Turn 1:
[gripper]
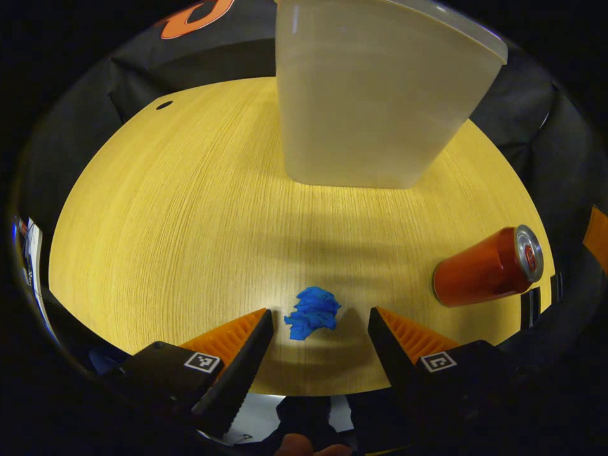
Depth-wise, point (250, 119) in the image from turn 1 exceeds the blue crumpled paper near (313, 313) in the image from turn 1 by 14.6cm.
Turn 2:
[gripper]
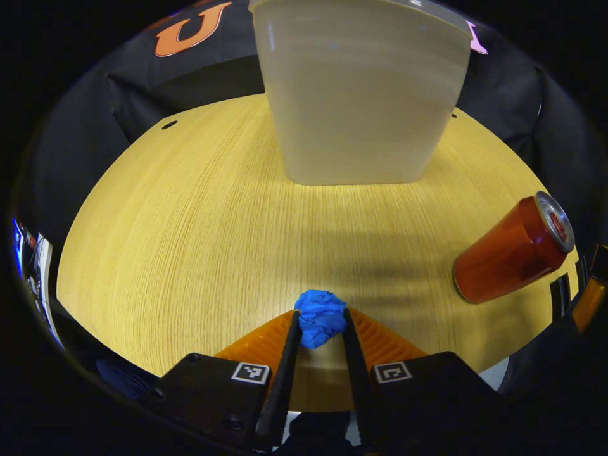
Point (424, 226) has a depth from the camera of 17.7cm.
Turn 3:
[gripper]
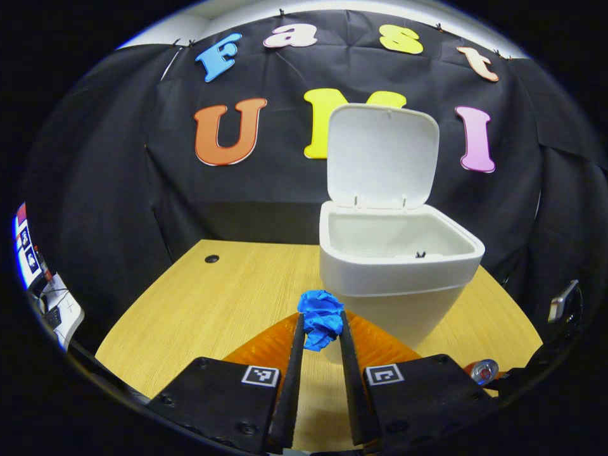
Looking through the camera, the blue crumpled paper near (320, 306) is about 14.1cm away.
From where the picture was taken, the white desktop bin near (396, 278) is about 16.2cm away.
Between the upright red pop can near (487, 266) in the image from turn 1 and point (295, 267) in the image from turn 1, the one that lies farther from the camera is point (295, 267) in the image from turn 1.
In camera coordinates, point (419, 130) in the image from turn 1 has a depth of 13.5cm.
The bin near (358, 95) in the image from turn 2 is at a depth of 11.7cm.
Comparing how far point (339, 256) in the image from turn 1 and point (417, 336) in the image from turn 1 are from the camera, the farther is point (339, 256) in the image from turn 1.
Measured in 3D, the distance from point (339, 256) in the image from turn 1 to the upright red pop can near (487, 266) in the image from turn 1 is 13.2cm.
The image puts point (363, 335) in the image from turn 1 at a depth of 15.0cm.
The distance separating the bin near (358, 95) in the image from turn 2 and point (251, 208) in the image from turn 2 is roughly 15.6cm.
